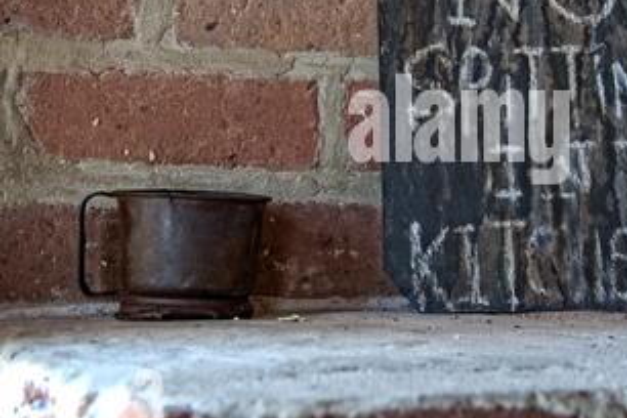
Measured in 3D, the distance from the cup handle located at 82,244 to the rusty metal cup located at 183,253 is 0.3 feet.
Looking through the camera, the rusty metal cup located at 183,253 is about 4.6 feet away.
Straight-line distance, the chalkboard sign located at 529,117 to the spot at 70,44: 1.1 feet.
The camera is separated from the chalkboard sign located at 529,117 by 4.9 feet.
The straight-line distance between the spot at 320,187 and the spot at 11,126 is 0.8 feet.
